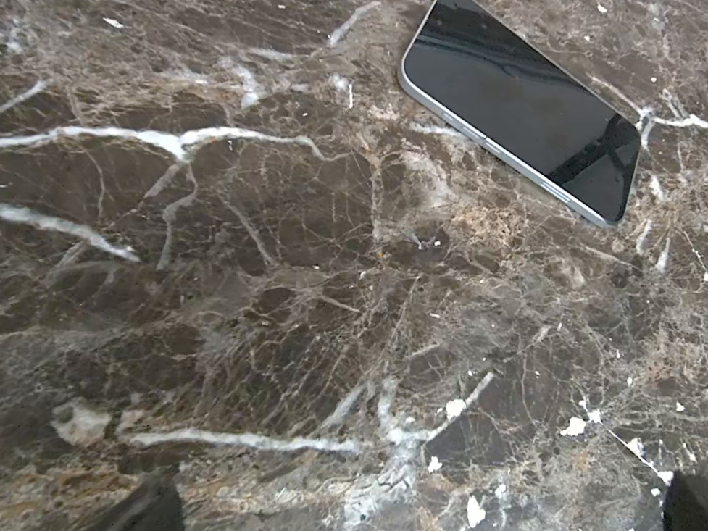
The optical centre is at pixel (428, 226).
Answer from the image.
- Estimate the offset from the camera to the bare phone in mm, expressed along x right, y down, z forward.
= (54, -65, 268)
